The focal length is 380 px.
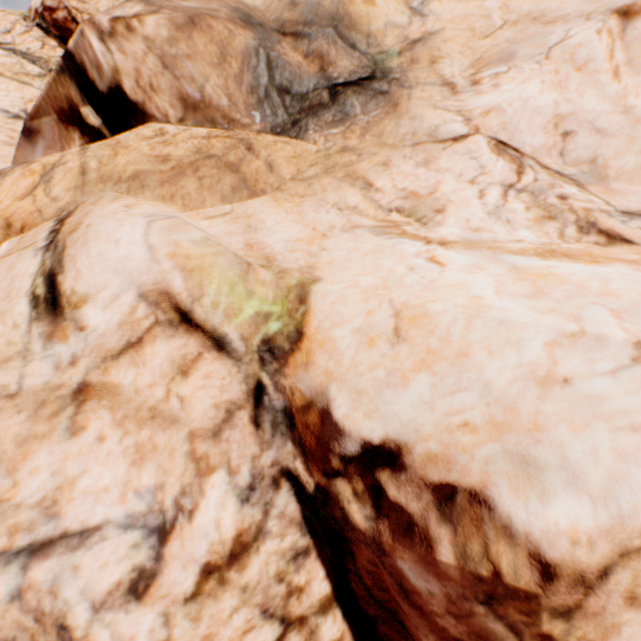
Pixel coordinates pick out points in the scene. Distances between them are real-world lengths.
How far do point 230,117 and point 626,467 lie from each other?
10.0m

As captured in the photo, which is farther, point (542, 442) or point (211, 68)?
point (211, 68)

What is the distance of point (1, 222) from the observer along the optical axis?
7.64m

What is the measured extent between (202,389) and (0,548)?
262 centimetres

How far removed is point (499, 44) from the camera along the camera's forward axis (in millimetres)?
8567

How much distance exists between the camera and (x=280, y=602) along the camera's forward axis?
4735mm

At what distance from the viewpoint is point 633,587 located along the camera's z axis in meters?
2.74

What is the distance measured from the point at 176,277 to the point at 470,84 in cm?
739

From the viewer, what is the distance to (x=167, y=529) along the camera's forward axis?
4525 mm

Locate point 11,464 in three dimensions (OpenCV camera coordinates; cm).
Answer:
(-363, 170, 448)

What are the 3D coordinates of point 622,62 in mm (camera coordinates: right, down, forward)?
(5428, -4615, 6842)

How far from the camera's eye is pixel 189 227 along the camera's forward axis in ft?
18.2

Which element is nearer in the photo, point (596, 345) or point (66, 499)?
point (596, 345)

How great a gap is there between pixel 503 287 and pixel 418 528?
9.21 feet

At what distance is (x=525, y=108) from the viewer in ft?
23.2

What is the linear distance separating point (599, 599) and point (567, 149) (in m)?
6.82

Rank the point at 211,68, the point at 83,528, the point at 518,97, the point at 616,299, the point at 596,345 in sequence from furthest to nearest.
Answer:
the point at 211,68 → the point at 518,97 → the point at 83,528 → the point at 616,299 → the point at 596,345

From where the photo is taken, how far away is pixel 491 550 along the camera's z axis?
124 inches

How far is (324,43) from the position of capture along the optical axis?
9586mm

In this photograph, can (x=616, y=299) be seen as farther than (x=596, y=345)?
Yes

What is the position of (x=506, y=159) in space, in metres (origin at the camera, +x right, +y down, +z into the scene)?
(3.17, -2.72, 6.46)

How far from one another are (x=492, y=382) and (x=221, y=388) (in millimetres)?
3233

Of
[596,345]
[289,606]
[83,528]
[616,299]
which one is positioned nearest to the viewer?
[596,345]
